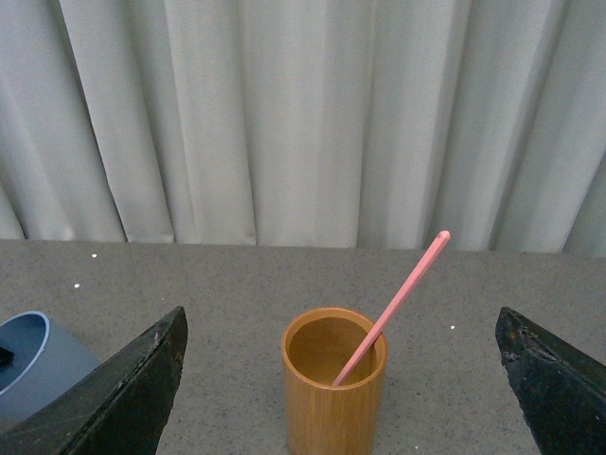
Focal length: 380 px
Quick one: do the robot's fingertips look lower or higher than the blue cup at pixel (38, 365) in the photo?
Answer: In the photo, the robot's fingertips appear higher than the blue cup at pixel (38, 365).
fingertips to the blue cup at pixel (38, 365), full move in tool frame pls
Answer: It's 232 mm to the left, 185 mm down and 139 mm forward.
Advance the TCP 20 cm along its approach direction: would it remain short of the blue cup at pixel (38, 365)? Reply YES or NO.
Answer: NO
